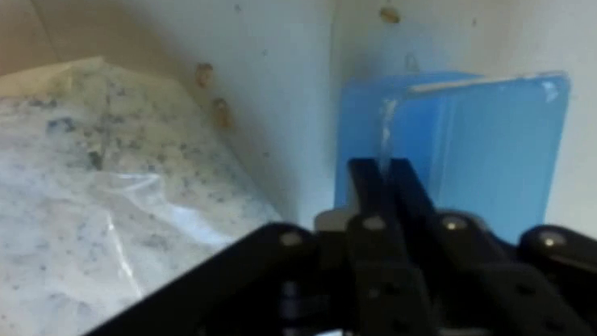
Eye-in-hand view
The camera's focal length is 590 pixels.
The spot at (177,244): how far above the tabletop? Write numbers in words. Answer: three centimetres
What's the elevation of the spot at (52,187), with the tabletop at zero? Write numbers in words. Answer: three centimetres
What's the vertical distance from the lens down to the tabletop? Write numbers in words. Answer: twenty centimetres
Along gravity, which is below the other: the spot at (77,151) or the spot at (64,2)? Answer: the spot at (64,2)
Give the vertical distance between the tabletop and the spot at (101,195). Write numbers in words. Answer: four centimetres
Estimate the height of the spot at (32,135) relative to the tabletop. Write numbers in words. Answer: four centimetres
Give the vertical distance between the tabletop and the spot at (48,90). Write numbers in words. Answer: three centimetres
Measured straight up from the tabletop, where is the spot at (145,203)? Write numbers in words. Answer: three centimetres
